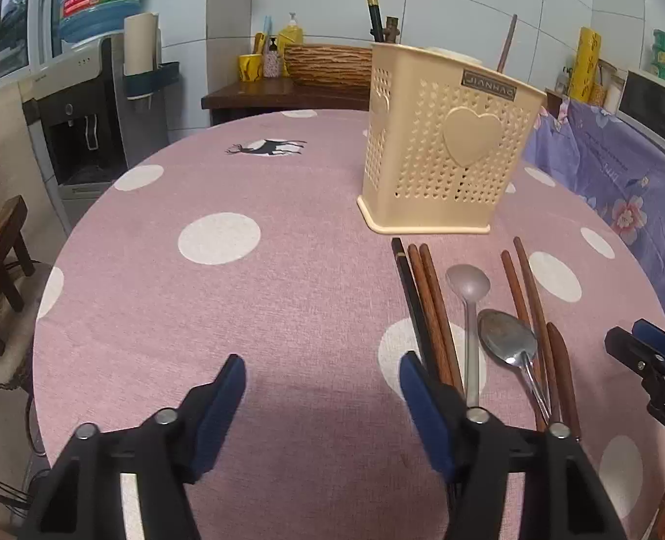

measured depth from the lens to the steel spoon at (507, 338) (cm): 16.9
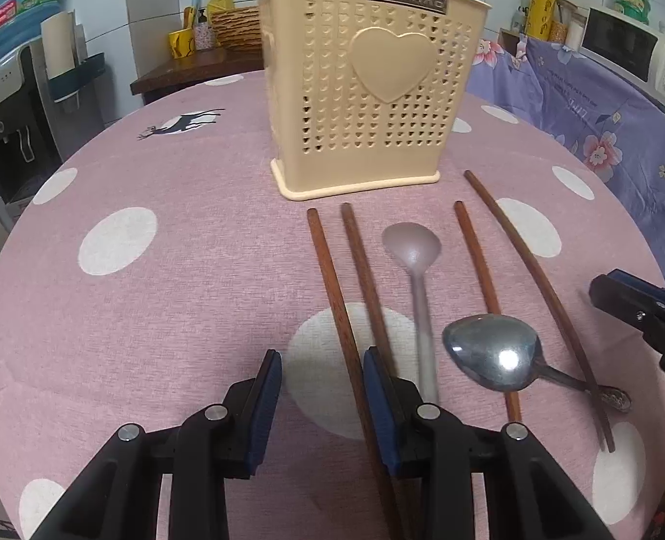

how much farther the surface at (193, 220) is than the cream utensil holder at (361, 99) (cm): 3.0
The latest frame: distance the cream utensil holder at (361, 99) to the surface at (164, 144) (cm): 22.8
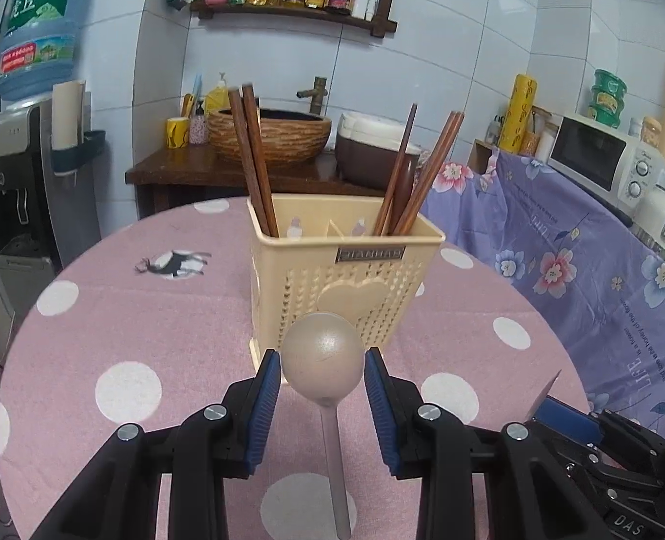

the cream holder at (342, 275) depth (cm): 20.3
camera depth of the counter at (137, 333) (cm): 26.5
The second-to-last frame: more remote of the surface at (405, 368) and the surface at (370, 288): surface at (370, 288)
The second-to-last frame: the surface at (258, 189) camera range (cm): 21.1
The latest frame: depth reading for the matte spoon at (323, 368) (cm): 12.0
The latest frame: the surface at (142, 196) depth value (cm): 78.2
